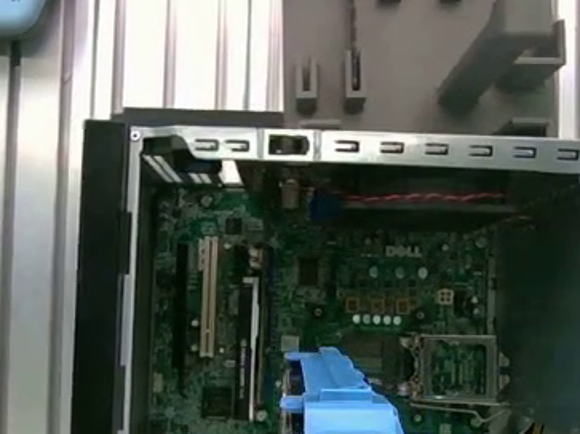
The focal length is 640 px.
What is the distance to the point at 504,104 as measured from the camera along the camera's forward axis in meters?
0.49

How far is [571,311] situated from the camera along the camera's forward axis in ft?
1.12

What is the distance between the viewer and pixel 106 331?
0.991 ft

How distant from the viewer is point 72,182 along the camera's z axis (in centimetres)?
49.0

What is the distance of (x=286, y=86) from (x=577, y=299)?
0.860 ft

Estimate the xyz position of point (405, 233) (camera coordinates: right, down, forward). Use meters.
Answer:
(0.084, 0.013, 0.465)

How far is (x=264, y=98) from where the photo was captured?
0.50 meters

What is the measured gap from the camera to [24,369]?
0.47 meters

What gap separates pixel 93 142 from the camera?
0.31m

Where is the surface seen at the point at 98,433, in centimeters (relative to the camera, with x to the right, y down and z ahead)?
(-9.2, 10.3, 29.5)

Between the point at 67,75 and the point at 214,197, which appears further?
the point at 67,75

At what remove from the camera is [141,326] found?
0.36 meters

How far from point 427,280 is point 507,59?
0.16 m

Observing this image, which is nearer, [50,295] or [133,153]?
[133,153]

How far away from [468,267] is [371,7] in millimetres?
212

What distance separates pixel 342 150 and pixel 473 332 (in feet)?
0.70

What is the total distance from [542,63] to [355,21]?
0.14 metres

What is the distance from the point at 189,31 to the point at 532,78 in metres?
0.26

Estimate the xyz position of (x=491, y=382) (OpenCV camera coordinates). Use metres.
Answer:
(0.140, 0.114, 0.429)

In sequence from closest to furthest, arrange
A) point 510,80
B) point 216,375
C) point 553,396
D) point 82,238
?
point 82,238 < point 553,396 < point 216,375 < point 510,80

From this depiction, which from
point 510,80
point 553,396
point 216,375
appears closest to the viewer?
point 553,396

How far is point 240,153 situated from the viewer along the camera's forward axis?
1.027 feet

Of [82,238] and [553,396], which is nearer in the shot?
[82,238]
